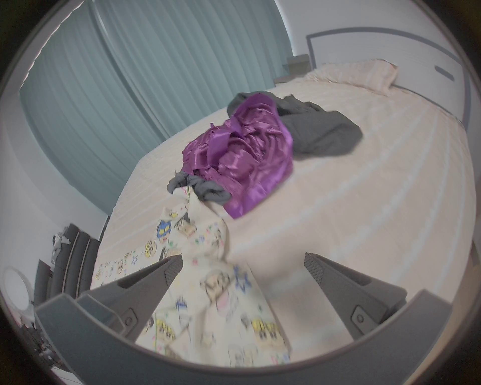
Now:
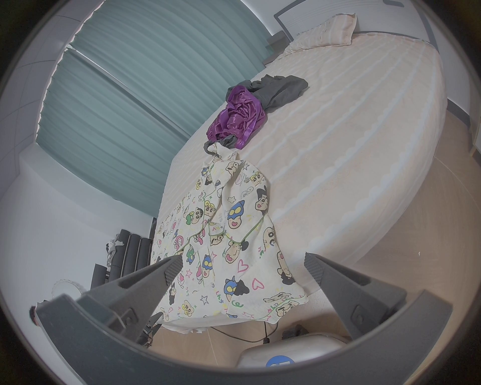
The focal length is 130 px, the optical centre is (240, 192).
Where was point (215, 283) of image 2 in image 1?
out of view
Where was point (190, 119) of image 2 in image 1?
[174, 116]
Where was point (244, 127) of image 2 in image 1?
[252, 181]
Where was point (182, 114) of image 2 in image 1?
[167, 108]
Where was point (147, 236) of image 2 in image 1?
[97, 237]
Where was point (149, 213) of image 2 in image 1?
[104, 209]
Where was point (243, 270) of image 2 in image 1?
out of view
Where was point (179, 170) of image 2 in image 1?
[138, 184]
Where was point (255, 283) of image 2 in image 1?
out of view
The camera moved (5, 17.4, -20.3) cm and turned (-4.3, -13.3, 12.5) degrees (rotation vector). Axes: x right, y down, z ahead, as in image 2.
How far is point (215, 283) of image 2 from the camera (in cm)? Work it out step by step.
Same point in image 1: out of view, so can't triangulate
Depth by eye: about 22.7 cm
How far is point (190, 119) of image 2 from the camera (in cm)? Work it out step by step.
Same point in image 1: (174, 116)
Lens distortion: too large to triangulate
Depth by eye: about 142.8 cm
